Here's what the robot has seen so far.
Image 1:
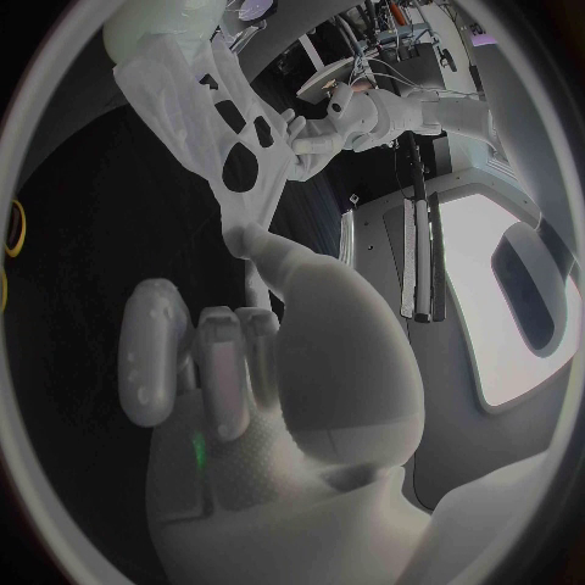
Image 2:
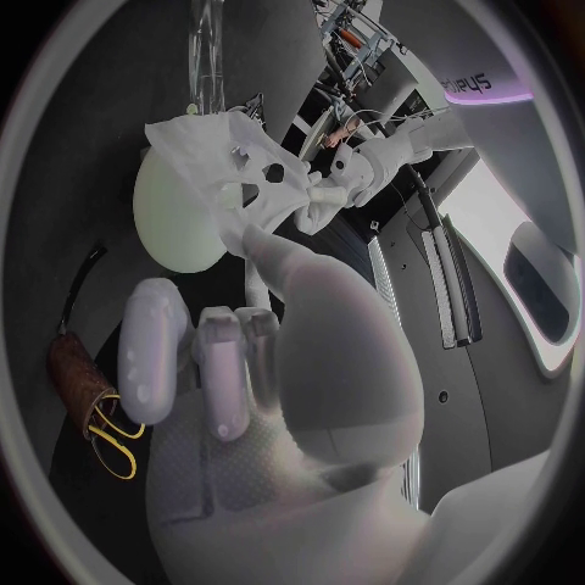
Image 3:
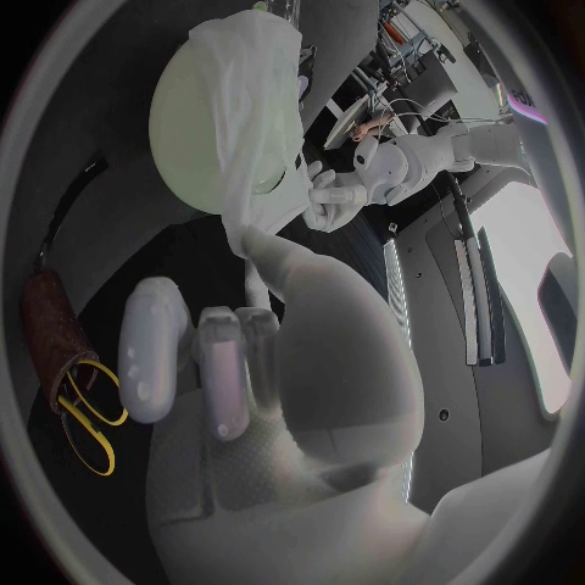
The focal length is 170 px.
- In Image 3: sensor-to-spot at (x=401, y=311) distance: 1.62 metres
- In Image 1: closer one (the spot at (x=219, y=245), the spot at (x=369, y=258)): The spot at (x=219, y=245)
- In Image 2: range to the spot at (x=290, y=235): 1.39 metres
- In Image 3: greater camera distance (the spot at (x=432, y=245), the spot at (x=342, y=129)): The spot at (x=432, y=245)
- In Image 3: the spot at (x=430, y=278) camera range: 1.42 metres
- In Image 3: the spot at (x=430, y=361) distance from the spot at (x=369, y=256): 1.23 metres
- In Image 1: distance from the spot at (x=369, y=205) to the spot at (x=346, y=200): 0.43 metres
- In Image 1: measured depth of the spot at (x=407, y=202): 0.47 metres
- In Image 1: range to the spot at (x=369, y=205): 2.41 metres
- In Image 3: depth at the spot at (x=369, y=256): 1.92 metres
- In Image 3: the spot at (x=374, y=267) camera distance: 1.91 metres
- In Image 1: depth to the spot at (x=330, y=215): 2.20 metres
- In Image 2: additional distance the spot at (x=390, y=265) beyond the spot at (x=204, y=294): 1.28 metres
